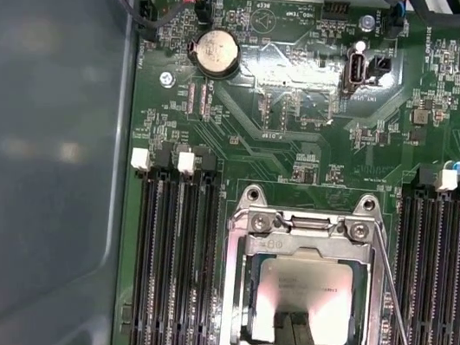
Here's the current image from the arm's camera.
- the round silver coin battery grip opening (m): 0.024
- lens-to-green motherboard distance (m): 0.167
